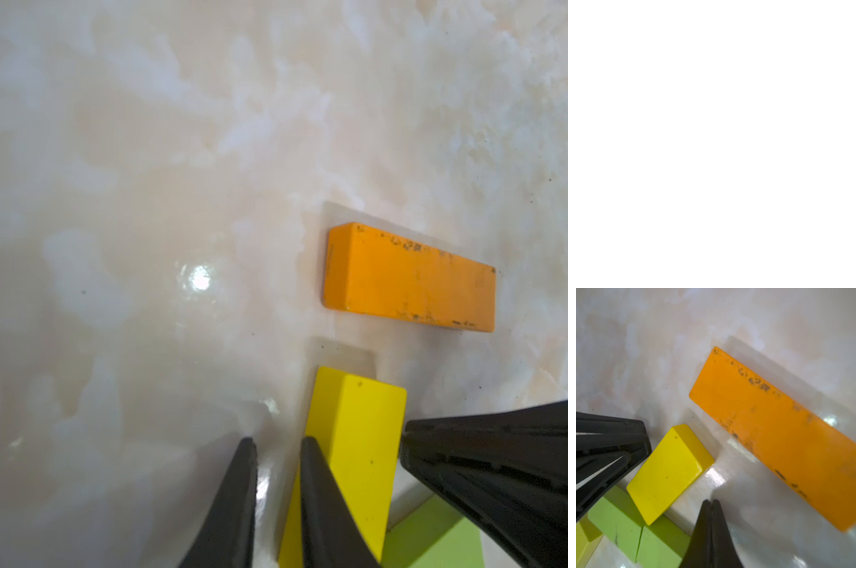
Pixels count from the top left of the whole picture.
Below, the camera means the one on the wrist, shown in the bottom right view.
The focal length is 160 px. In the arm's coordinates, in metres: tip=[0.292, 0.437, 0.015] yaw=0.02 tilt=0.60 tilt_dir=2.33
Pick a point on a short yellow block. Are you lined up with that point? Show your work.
Short yellow block: at (669, 472)
Spot straight below the gripper: (716, 510)
Offset right in the image ≈ -0.024 m
Offset up in the image ≈ 0.023 m
Image right, in the arm's axes = (cos(yaw), sin(yaw)) = (cos(0.02), sin(0.02)) = (1.000, 0.020)
Image up, in the arm's axes = (-sin(yaw), cos(yaw)) = (-0.020, 1.000)
Move = offset right * image right + offset up * image up = -0.024 * (1.000, 0.020) + 0.023 * (-0.020, 1.000) = (-0.024, 0.023) m
Goal = tip + move = (0.292, 0.437) + (-0.024, 0.023) = (0.268, 0.460) m
Distance to move = sqrt((-0.024)^2 + 0.023^2) = 0.033 m
Lined up (within 0.02 m)? 0.033 >= 0.02, so no
